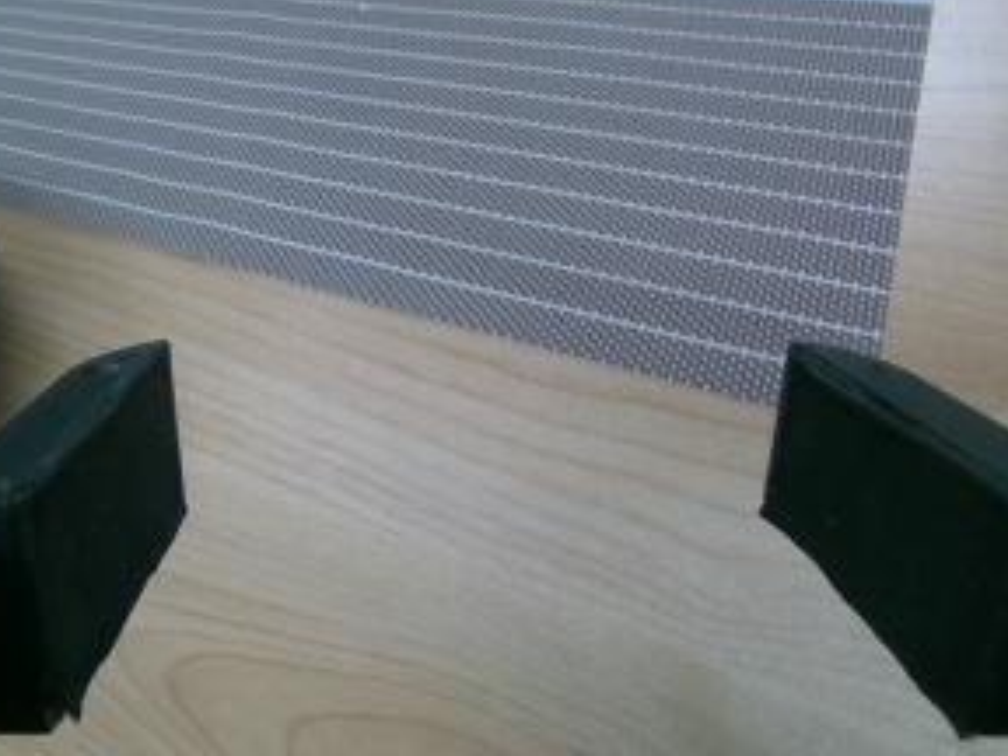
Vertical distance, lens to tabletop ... 6.3 in
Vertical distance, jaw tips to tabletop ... 2.5 in
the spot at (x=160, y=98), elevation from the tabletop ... 0.0 in
